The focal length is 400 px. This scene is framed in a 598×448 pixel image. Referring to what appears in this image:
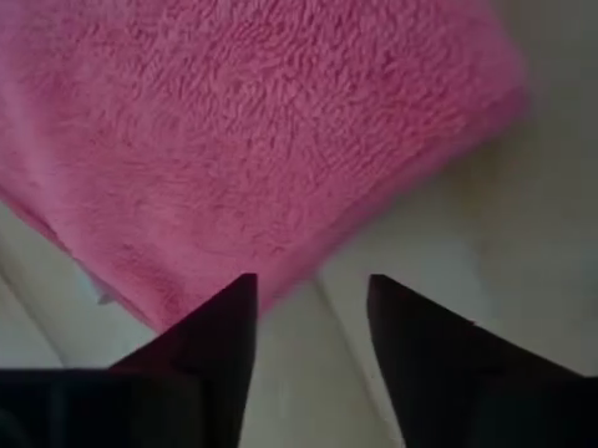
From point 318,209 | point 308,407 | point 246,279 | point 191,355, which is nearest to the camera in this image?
point 191,355

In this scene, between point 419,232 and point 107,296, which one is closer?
point 419,232

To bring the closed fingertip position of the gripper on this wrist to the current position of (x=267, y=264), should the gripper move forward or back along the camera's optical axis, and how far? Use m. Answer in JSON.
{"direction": "forward", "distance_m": 0.023}

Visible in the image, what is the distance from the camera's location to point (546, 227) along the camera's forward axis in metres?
0.114

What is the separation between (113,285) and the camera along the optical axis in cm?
15.2

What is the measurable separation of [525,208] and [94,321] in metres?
0.162

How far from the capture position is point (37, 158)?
136 mm

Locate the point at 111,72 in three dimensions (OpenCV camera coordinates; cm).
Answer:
(-5.6, -4.5, 11.7)

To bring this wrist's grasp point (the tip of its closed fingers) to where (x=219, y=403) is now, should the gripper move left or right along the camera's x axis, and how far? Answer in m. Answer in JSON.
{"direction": "left", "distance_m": 0.019}

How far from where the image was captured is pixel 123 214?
0.138m

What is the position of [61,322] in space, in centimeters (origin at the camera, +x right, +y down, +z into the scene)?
(-10.2, 4.3, 16.8)

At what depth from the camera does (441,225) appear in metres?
0.119

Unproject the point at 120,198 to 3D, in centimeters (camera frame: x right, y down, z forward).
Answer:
(-6.1, -0.9, 13.6)

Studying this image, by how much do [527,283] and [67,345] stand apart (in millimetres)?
180

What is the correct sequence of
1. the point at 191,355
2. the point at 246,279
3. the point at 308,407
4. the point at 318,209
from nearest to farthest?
1. the point at 191,355
2. the point at 246,279
3. the point at 318,209
4. the point at 308,407

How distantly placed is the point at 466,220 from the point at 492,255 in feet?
0.044

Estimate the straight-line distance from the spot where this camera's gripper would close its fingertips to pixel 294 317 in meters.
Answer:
0.035

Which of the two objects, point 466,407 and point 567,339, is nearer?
point 466,407

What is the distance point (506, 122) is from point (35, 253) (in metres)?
0.171

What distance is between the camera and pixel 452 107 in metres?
0.104

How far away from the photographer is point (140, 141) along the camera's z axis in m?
0.124

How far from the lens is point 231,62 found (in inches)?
4.32

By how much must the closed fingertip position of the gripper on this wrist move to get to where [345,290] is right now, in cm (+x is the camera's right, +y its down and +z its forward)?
(0.9, 0.2, 2.4)

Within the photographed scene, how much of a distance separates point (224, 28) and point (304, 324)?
0.097 metres

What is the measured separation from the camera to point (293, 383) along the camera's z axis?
0.152m

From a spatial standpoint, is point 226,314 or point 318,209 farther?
point 318,209

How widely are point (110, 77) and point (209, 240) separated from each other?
0.058m
